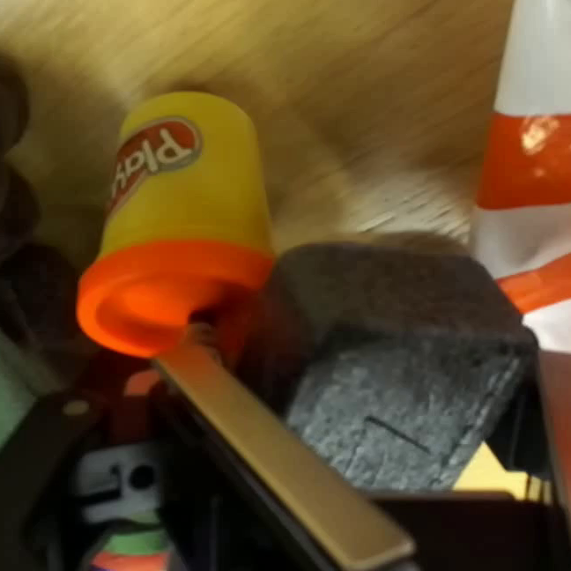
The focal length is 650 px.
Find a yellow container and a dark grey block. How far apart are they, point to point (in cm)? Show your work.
Yellow container: at (186, 256), depth: about 13.9 cm
Dark grey block: at (389, 356), depth: about 11.1 cm
Difference across the image: about 4.0 cm
Depth difference = 13.9 - 11.1 = 2.8 cm
Total distance = sqrt(difference across the image^2 + depth difference^2) = sqrt(4.0^2 + 2.8^2) = 4.9 cm
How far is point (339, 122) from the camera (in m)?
0.18
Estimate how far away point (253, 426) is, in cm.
10.0
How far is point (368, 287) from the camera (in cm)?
12.0
